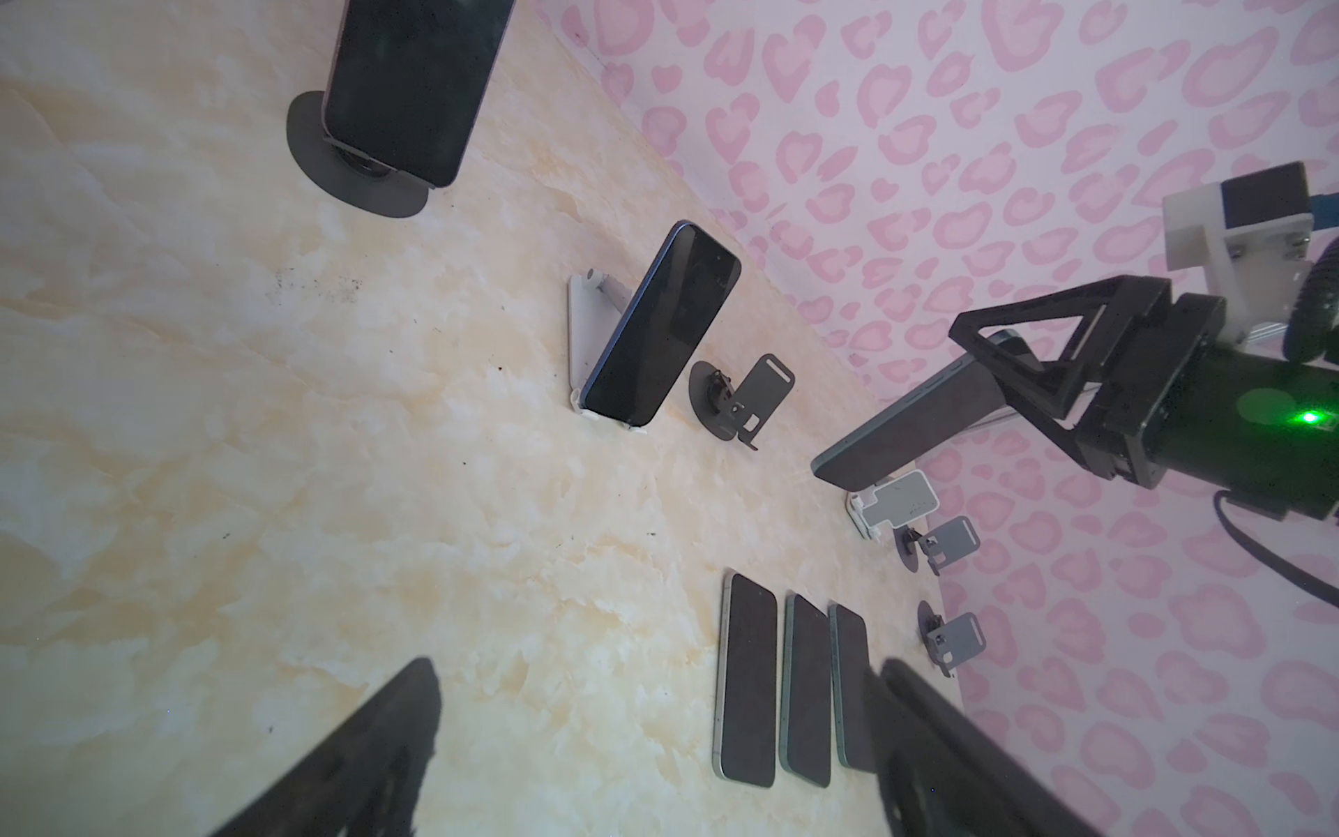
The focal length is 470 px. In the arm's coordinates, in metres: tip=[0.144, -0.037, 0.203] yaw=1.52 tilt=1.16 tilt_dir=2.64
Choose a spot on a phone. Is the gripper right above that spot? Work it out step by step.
Phone: at (690, 280)
Going straight down, the gripper lands at: (346, 698)
Offset right in the picture: about 0.123 m
Offset up in the picture: about 0.244 m
Picture right, in the arm's axes = (cos(yaw), sin(yaw)) = (cos(1.52), sin(1.52)) = (0.051, 0.999)
Picture up, in the arm's axes = (-sin(yaw), cos(yaw)) = (-0.999, 0.051)
Move = offset right * picture right + offset up * picture up = 0.123 * (0.051, 0.999) + 0.244 * (-0.999, 0.051) = (-0.237, 0.135) m
New position = tip + move = (0.144, -0.037) + (-0.237, 0.135) = (-0.093, 0.098) m
Length of the move = sqrt((-0.237)^2 + 0.135^2) = 0.273 m
Lined up (within 0.02 m)? 0.273 >= 0.02, so no
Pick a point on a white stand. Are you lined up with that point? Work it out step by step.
White stand: at (597, 294)
Going straight down, the gripper lands at: (346, 698)
Offset right in the picture: about 0.117 m
Offset up in the picture: about 0.296 m
Picture right, in the arm's axes = (cos(yaw), sin(yaw)) = (cos(1.52), sin(1.52)) = (0.051, 0.999)
Picture up, in the arm's axes = (-sin(yaw), cos(yaw)) = (-0.999, 0.051)
Move = offset right * picture right + offset up * picture up = 0.117 * (0.051, 0.999) + 0.296 * (-0.999, 0.051) = (-0.290, 0.132) m
New position = tip + move = (0.144, -0.037) + (-0.290, 0.132) = (-0.146, 0.095) m
Length of the move = sqrt((-0.290)^2 + 0.132^2) = 0.319 m
Lined up (within 0.02 m)? 0.319 >= 0.02, so no
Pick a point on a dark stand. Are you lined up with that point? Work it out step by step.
Dark stand: at (356, 178)
Going straight down, the gripper lands at: (346, 698)
Offset right in the picture: about -0.071 m, ignoring height (the point only appears right of the landing spot because of the viewpoint)
Offset up in the picture: about 0.276 m
Picture right, in the arm's axes = (cos(yaw), sin(yaw)) = (cos(1.52), sin(1.52)) = (0.051, 0.999)
Picture up, in the arm's axes = (-sin(yaw), cos(yaw)) = (-0.999, 0.051)
Move = offset right * picture right + offset up * picture up = -0.071 * (0.051, 0.999) + 0.276 * (-0.999, 0.051) = (-0.279, -0.057) m
New position = tip + move = (0.144, -0.037) + (-0.279, -0.057) = (-0.135, -0.094) m
Length of the move = sqrt((-0.279)^2 + (-0.057)^2) = 0.285 m
Lined up (within 0.02 m)? 0.285 >= 0.02, so no
